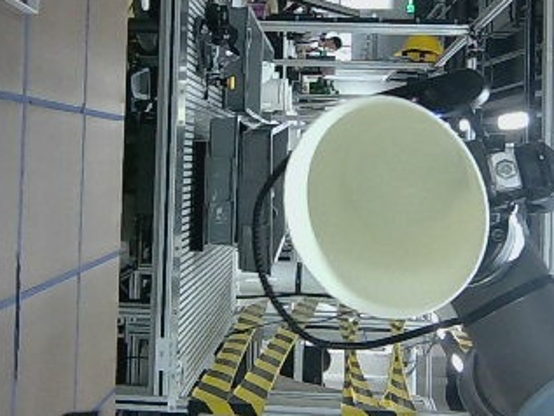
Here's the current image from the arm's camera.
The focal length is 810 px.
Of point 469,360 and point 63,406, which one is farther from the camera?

Point 63,406 is the more distant one.

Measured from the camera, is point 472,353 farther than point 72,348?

no

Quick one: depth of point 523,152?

Point 523,152 sits about 19.2 in away.

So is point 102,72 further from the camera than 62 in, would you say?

no

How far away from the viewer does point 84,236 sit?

Roughly 44.8 in from the viewpoint.

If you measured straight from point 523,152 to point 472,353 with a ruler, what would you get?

That's roughly 6.3 in.

